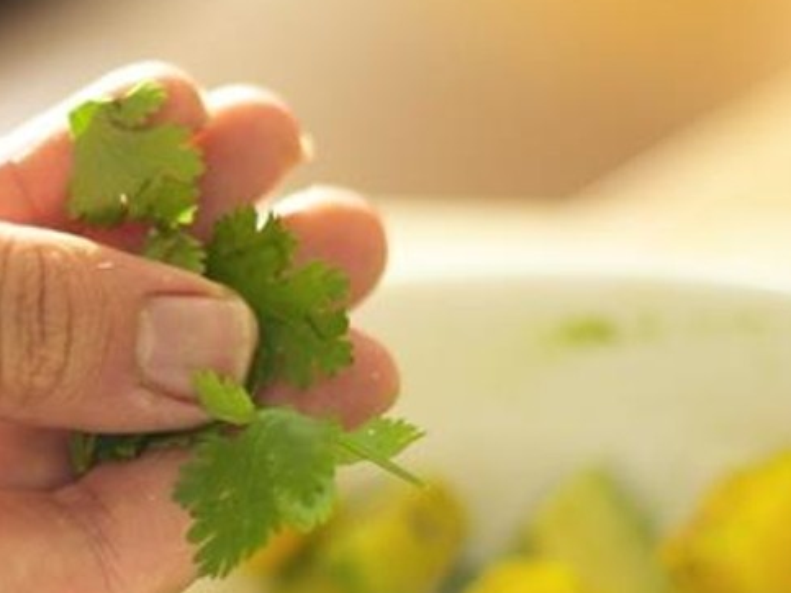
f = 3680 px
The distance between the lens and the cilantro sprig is 472 mm.
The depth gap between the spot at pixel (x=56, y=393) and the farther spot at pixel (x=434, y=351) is 113 mm.
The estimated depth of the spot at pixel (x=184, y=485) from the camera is 457 mm.
